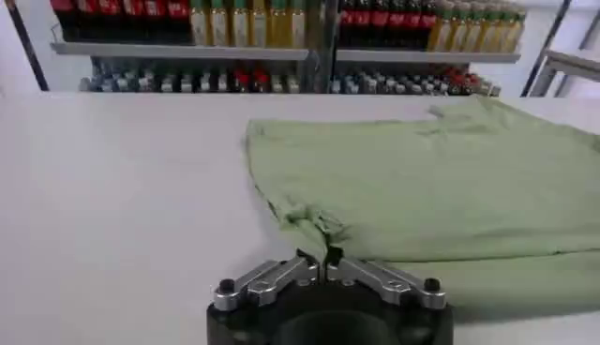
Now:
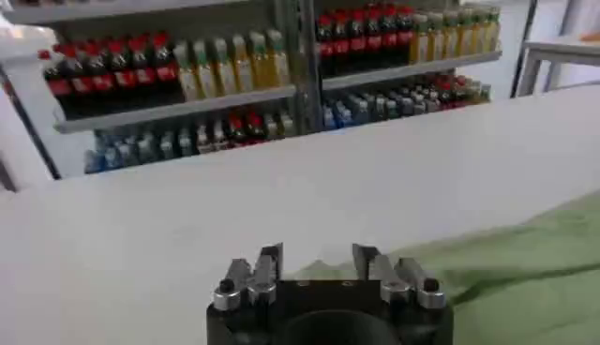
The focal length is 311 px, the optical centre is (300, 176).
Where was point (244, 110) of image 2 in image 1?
[251, 66]
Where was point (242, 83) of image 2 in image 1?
[254, 37]
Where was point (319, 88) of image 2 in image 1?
[332, 58]
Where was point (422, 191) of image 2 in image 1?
[422, 165]
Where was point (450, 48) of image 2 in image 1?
[470, 41]
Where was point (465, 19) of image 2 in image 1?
[491, 14]
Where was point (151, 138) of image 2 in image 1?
[152, 77]
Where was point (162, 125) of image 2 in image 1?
[165, 66]
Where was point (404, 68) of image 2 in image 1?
[420, 54]
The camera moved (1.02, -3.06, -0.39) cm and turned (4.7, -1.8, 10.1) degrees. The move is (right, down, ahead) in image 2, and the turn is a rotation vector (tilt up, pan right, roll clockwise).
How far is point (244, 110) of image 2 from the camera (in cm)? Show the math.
Match in image 1: (251, 66)
Lens distortion: small
Corrected for the turn = (251, 66) rotated by (-4.7, 1.8, -10.1) degrees = (246, 103)
Shift in y = 103 - 110 = -7 px, too small to triangulate
Depth by eye ~ 141.5 cm
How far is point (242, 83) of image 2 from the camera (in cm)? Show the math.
Match in image 1: (254, 37)
Lens distortion: small
Corrected for the turn = (254, 37) rotated by (-4.7, 1.8, -10.1) degrees = (245, 76)
Shift in y = 76 - 83 = -7 px, too small to triangulate
Depth by eye ~ 121.9 cm
